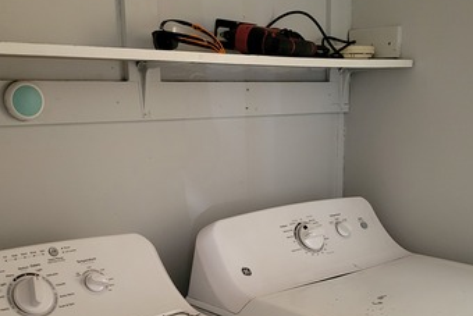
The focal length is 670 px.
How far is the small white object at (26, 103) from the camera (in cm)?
134.9
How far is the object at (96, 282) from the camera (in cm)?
133.5
